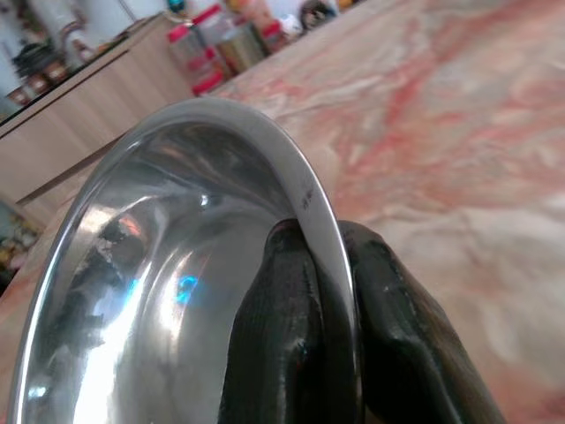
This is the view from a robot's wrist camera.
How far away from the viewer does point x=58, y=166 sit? Around 0.933 m.
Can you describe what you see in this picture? Your dark gripper fingers are at the rim of a shiny metal bowl-like dish, with a red-and-white marbled surface beyond it and a blurry cabinet and pink-red-lidded containers in the background.
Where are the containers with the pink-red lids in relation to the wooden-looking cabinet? The containers with pink-red lids are next to the wooden-looking cabinet in the background.
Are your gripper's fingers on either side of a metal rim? Yes, they are.
